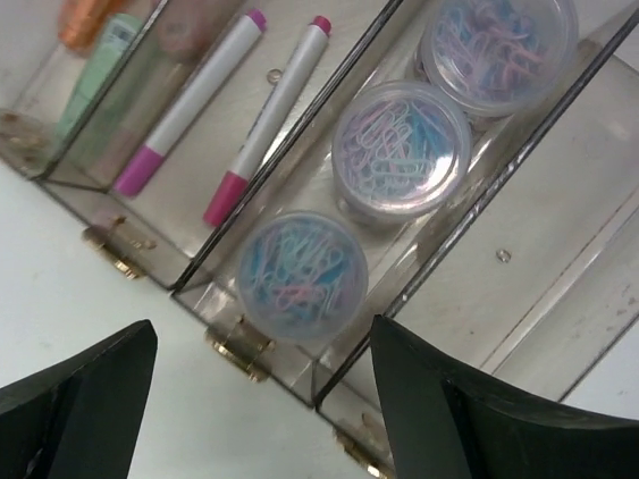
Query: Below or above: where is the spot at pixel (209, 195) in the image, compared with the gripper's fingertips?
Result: above
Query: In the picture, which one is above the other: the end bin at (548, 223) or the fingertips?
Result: the end bin at (548, 223)
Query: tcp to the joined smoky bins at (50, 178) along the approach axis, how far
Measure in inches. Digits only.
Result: 3.3
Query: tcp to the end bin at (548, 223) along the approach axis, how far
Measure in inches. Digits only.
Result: 3.5
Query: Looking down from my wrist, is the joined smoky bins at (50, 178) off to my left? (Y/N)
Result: Y
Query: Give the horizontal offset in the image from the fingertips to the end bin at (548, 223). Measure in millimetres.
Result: right 150
